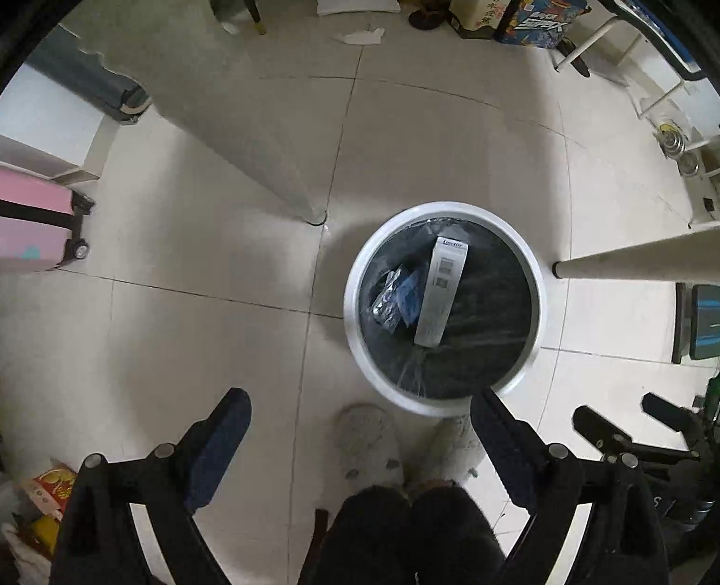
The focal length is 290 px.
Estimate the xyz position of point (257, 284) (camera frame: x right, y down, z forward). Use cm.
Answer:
(-21.1, -1.9, 57.4)

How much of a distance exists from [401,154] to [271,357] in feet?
1.693

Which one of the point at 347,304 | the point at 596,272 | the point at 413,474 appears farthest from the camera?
the point at 413,474

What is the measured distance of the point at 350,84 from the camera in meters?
0.582

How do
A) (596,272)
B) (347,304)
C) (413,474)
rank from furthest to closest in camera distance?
1. (413,474)
2. (596,272)
3. (347,304)

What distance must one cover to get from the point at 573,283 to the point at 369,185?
0.540m

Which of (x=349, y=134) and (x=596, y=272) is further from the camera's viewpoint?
(x=349, y=134)

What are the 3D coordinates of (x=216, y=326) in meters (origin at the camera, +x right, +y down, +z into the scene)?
(-0.315, 0.070, 0.574)

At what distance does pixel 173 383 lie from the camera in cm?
57.2

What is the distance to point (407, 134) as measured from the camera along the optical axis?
1.891 feet

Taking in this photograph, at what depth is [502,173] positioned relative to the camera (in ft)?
1.874

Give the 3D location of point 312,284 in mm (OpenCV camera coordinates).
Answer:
(-95, -16, 574)

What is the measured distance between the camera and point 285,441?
571 mm

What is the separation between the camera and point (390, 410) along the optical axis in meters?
0.569

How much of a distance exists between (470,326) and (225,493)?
735 mm

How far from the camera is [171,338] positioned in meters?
0.574

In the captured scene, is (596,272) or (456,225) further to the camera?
(596,272)

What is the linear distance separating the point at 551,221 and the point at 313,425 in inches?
28.49

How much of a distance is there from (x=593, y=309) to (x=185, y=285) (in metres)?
1.007

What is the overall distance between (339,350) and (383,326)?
0.128 meters

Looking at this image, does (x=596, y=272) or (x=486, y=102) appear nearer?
(x=596, y=272)

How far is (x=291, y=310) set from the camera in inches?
22.59

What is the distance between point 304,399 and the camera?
0.571 m
